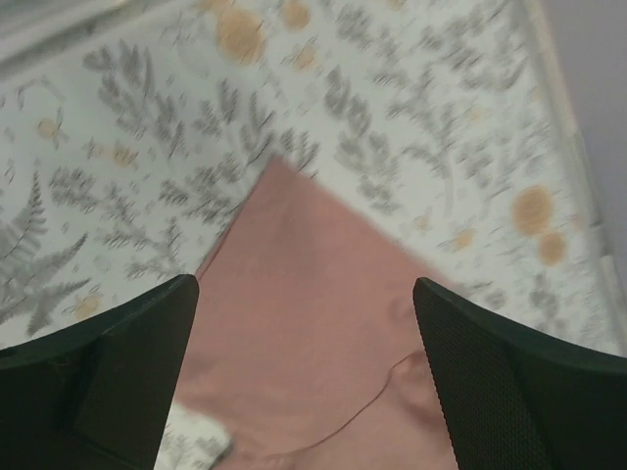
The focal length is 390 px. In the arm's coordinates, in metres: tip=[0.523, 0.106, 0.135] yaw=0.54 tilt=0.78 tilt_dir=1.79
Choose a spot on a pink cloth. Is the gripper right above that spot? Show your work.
Pink cloth: pixel (306, 359)
Spot straight below the gripper: (254, 240)
Gap right in the image ~ 0.037 m
Gap up in the image ~ -0.091 m
Image right, in the arm's axes = (cos(yaw), sin(yaw)) = (cos(0.54), sin(0.54)) = (0.858, 0.514)
Image up, in the arm's axes = (-sin(yaw), cos(yaw)) = (-0.514, 0.858)
Move = gap right * image right + gap up * image up = 0.037 * (0.858, 0.514) + (-0.091) * (-0.514, 0.858) = (0.079, -0.059) m
New position = tip + move = (0.523, 0.106) + (0.079, -0.059) = (0.602, 0.047) m
Distance to move = sqrt(0.079**2 + (-0.059)**2) = 0.099 m
Lined up (within 0.02 m)? 0.099 >= 0.02, so no
